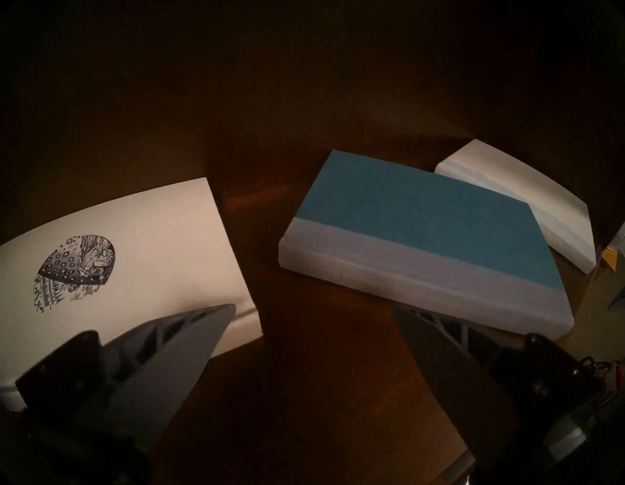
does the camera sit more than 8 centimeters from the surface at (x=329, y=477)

yes

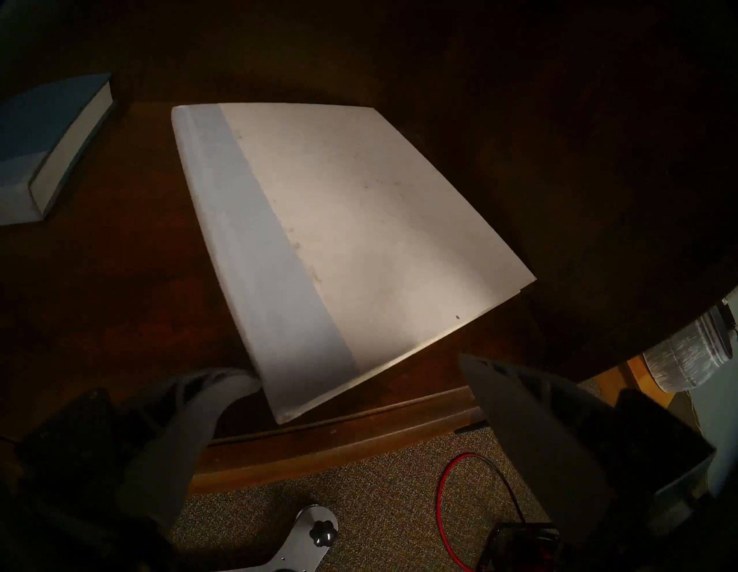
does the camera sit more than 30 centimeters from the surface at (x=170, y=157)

no

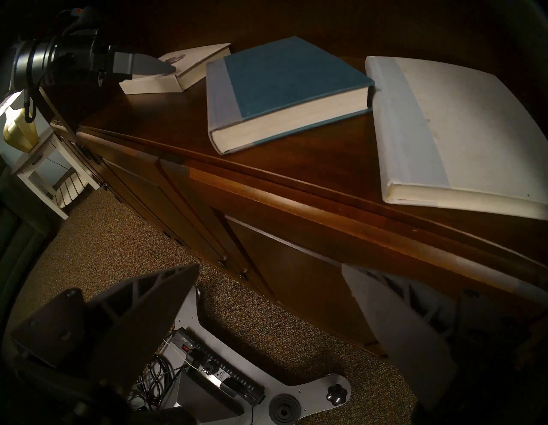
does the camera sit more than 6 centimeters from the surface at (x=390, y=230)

yes

